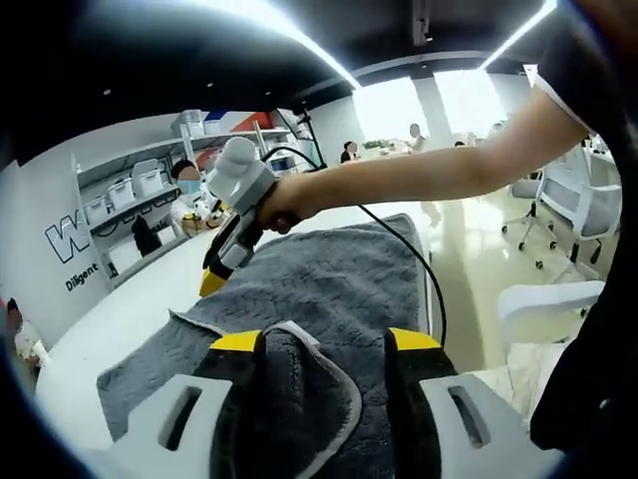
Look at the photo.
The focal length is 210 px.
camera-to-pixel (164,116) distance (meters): 2.09
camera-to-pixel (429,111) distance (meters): 3.68
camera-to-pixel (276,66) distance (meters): 2.59
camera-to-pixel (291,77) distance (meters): 3.11
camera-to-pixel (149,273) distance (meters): 0.60
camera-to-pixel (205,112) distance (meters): 2.82
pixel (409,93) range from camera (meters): 3.71
